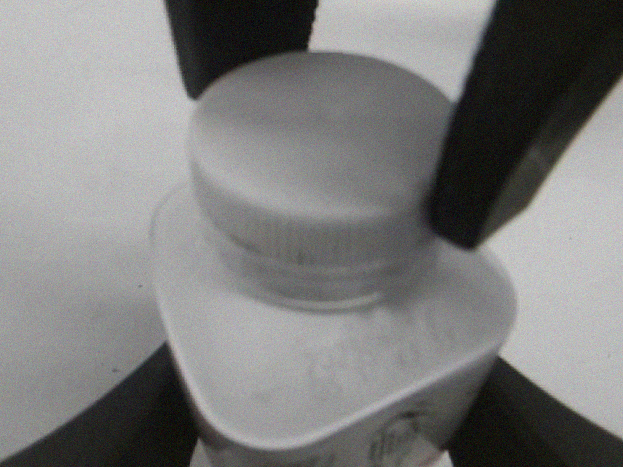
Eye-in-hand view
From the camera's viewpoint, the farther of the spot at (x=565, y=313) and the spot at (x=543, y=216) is the spot at (x=543, y=216).
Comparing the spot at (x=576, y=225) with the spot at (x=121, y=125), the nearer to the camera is the spot at (x=576, y=225).
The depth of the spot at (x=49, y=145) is 21.6 cm.
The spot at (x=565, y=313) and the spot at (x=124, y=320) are 15.0 cm apart.
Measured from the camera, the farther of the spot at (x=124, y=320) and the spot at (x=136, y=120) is the spot at (x=136, y=120).
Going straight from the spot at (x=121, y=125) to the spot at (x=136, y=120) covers 0.7 cm.
